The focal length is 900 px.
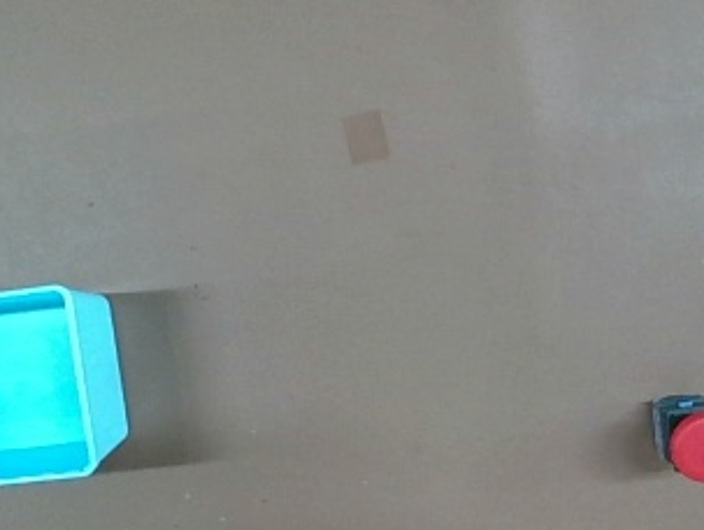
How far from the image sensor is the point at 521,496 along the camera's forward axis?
547mm

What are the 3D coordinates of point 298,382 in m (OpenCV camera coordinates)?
(-0.032, 0.074, 0.565)

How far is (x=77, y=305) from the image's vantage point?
52.6 centimetres

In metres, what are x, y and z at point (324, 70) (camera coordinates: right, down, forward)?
(-0.015, -0.116, 0.560)

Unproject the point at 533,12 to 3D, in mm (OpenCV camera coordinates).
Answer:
(109, -149, 543)

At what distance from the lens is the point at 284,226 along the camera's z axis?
0.565 meters

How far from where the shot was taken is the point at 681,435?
460 millimetres

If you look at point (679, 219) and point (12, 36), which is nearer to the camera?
point (679, 219)

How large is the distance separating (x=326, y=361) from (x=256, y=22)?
0.210 m

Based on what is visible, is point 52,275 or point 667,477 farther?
point 52,275

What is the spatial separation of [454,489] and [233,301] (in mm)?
181

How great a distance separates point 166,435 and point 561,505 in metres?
0.253

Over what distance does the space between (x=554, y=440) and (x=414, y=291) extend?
126 mm

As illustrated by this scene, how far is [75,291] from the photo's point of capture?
1.731 feet

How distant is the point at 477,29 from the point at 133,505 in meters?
0.367

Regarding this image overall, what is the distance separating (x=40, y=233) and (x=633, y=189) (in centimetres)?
36.8

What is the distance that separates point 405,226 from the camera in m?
0.555

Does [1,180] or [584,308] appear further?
[1,180]

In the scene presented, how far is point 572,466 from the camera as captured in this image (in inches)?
21.35

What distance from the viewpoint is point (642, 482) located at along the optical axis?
53.7 centimetres

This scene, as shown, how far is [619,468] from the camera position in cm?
53.8
